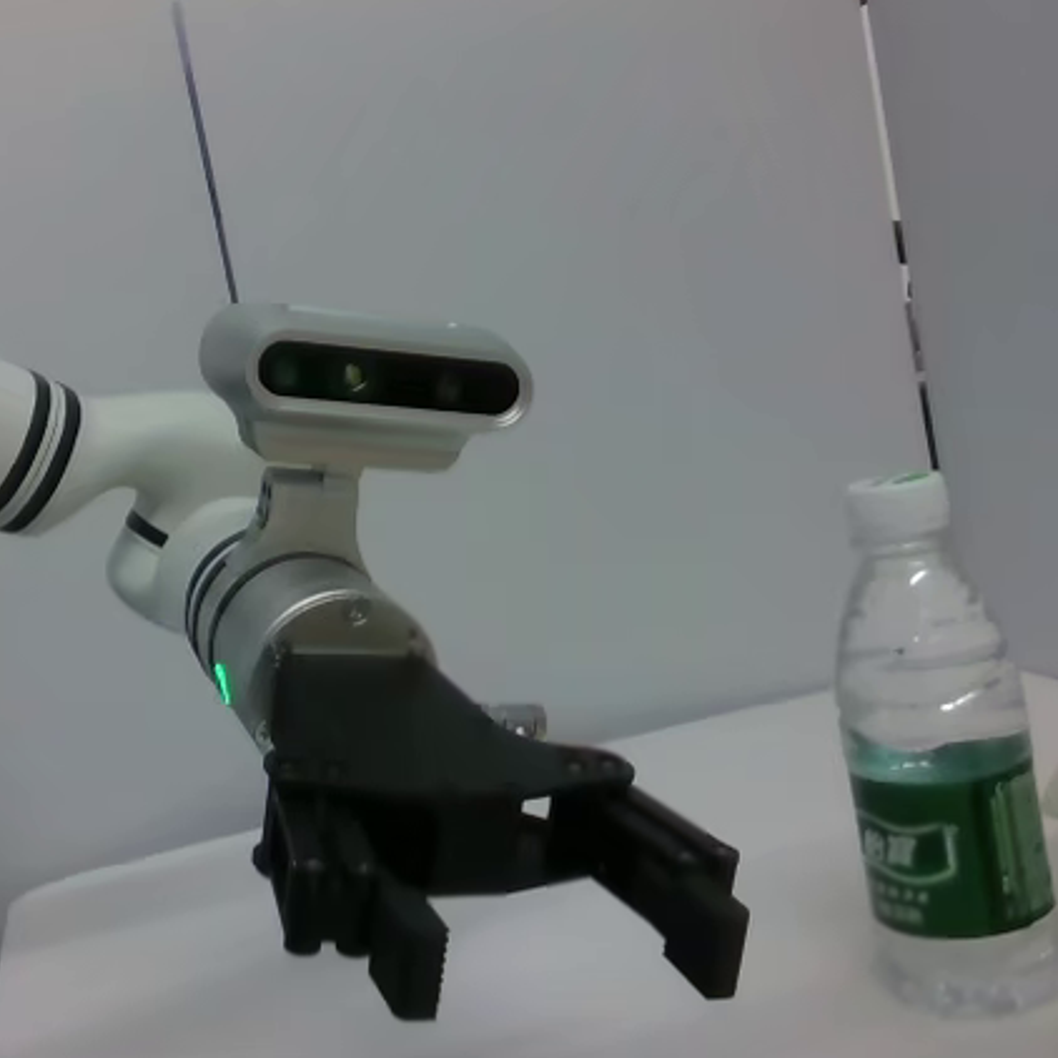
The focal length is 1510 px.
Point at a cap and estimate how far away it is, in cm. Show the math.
Location: (901, 505)
Edge pixels: (893, 478), (903, 539)
Apparent span = sqrt((903 - 893)^2 + (539 - 478)^2) = 62 px
Actual span ≈ 2.0 cm
Depth = focal length * actual span / apparent span = 1510 * 2.0 / 62 = 48.7 cm
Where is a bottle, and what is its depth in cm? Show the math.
Location: (928, 690)
Edge pixels: (898, 477), (977, 1013)
Apparent span = sqrt((977 - 898)^2 + (1013 - 477)^2) = 542 px
Actual span ≈ 17.8 cm
Depth = focal length * actual span / apparent span = 1510 * 17.8 / 542 = 49.6 cm
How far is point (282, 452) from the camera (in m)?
0.448
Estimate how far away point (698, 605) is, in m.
0.934
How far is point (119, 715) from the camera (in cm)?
88.5
